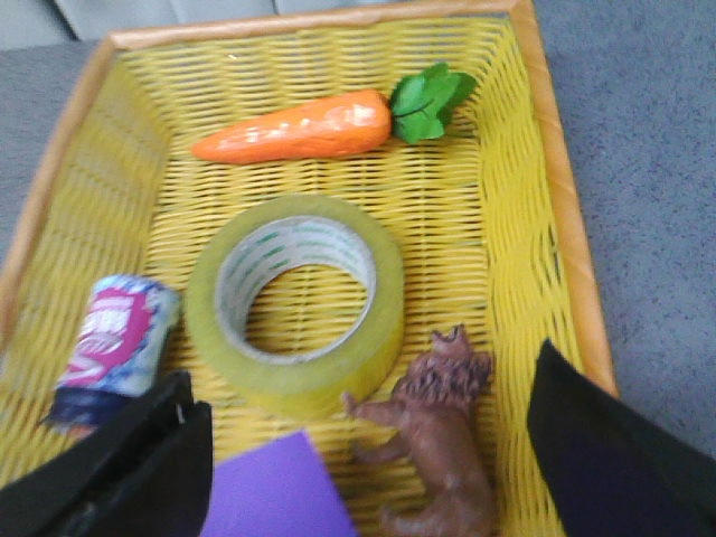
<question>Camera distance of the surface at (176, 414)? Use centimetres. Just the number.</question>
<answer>10.0</answer>
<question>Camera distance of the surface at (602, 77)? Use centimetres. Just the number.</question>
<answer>41.0</answer>
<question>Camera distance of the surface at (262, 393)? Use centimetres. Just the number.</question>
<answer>25.1</answer>
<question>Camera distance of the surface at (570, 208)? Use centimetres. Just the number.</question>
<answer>26.3</answer>
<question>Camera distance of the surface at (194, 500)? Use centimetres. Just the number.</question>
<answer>10.8</answer>
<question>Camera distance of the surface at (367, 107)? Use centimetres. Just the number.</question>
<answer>34.0</answer>
